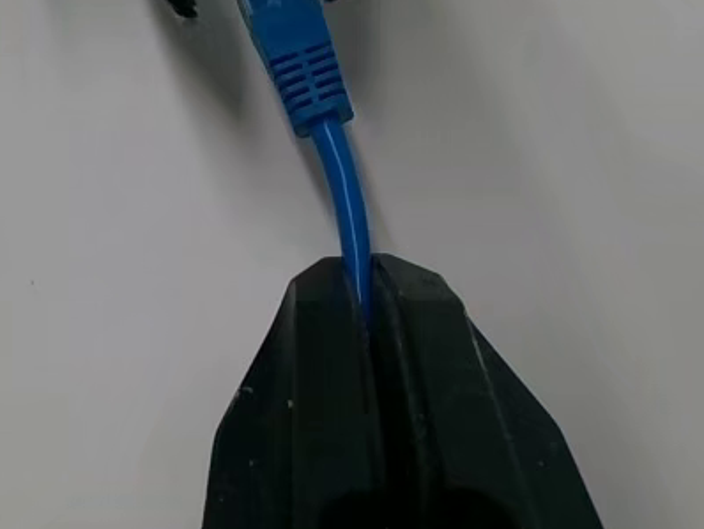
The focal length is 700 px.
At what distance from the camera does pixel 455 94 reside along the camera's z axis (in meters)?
0.150

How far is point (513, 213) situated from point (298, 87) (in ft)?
0.179

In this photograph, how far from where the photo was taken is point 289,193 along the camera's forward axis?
13.8cm

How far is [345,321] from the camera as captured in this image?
77 millimetres

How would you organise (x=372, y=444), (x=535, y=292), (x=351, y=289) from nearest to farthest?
(x=372, y=444) → (x=351, y=289) → (x=535, y=292)

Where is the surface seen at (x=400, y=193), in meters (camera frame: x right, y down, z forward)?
(0.010, -0.014, 0.141)

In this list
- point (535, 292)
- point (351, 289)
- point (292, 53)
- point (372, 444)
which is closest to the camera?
point (372, 444)

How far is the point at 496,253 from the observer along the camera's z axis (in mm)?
138

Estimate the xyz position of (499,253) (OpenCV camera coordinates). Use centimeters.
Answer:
(2.8, -0.2, 13.9)

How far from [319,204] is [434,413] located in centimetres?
7.7

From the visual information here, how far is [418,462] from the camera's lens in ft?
0.214

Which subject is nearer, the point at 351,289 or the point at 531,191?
the point at 351,289

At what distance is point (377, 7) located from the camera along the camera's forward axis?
0.156m

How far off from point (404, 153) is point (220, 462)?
0.302 ft

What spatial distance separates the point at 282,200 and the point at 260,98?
24 mm

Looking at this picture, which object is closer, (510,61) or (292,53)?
(292,53)

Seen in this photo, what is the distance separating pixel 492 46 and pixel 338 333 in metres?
0.103

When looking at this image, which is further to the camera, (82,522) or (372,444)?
(82,522)

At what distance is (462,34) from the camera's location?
6.14 inches

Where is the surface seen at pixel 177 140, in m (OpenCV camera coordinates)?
(-0.036, -0.026, 0.140)

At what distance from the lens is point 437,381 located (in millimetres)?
70

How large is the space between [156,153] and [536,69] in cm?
8.4

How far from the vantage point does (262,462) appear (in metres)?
0.063
